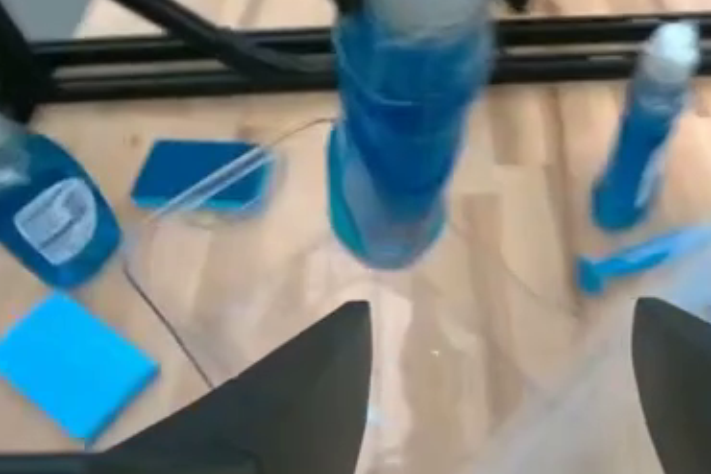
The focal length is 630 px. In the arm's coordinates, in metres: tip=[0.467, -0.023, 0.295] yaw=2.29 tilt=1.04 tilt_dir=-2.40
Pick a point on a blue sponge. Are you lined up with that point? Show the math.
Blue sponge: at (62, 357)
Going straight down, the gripper lands: below the image
Offset right in the image ≈ -0.280 m
Offset up in the image ≈ 0.135 m
Image right, in the arm's axes = (cos(yaw), sin(yaw)) = (cos(2.29), sin(2.29)) = (-0.659, 0.752)
Image up, in the arm's axes = (-sin(yaw), cos(yaw)) = (-0.752, -0.659)
Move = offset right * image right + offset up * image up = -0.280 * (-0.659, 0.752) + 0.135 * (-0.752, -0.659) = (0.083, -0.300) m
Goal = tip + move = (0.467, -0.023) + (0.083, -0.300) = (0.550, -0.323) m
Length of the move = sqrt(0.083^2 + (-0.300)^2) = 0.311 m
Lined up (within 0.02 m)? 0.311 >= 0.02, so no
